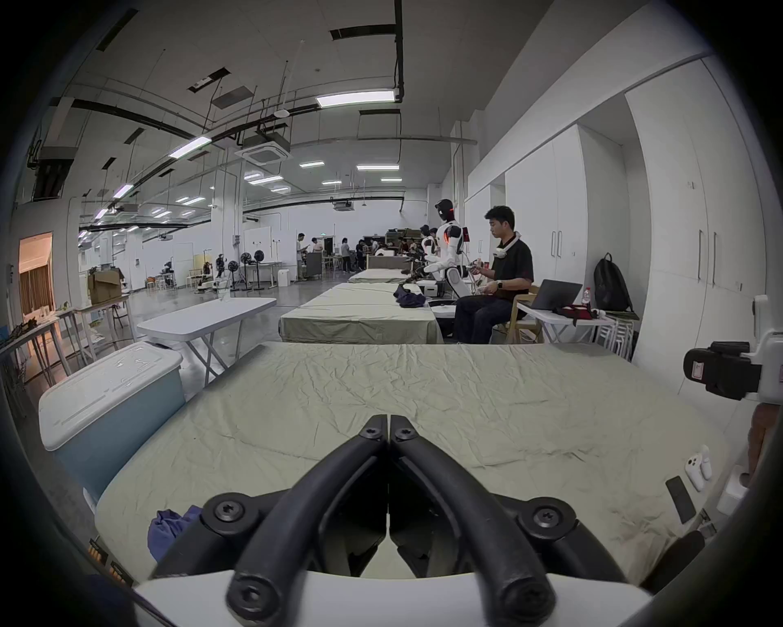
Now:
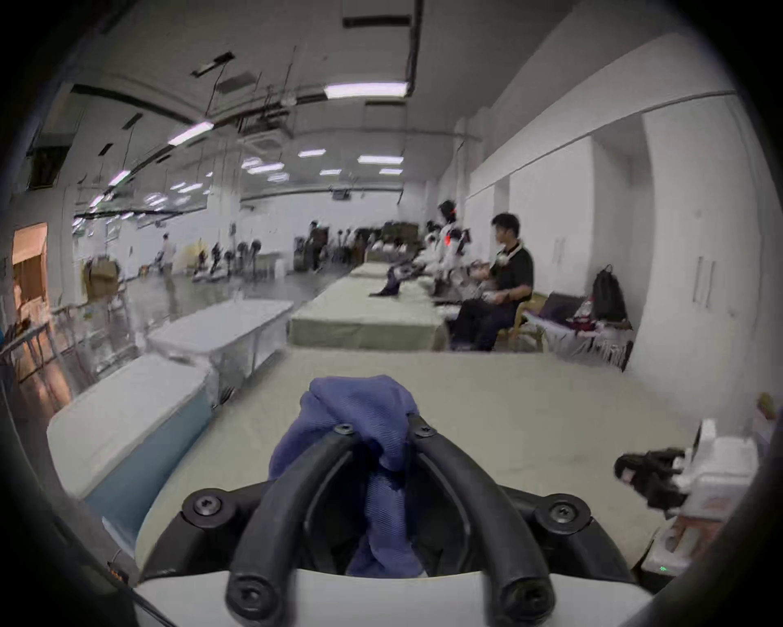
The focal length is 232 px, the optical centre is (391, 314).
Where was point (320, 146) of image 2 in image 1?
[319, 157]
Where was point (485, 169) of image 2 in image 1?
[481, 170]
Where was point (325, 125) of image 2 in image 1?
[322, 136]
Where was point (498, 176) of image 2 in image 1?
[493, 175]
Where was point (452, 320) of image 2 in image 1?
[451, 318]
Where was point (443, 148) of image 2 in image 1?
[440, 154]
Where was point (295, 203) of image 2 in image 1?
[298, 214]
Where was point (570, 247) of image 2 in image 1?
[567, 238]
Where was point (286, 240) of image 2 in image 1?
[290, 250]
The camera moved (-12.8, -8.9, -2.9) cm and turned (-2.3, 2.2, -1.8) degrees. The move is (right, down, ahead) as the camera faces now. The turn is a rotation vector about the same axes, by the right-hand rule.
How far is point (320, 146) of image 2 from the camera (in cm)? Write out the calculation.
In image 1: (319, 157)
Lens distortion: too large to triangulate
Depth by eye ≈ 576.6 cm
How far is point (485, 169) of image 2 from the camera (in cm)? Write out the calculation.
In image 1: (481, 170)
Lens distortion: too large to triangulate
Depth by eye ≈ 391.3 cm
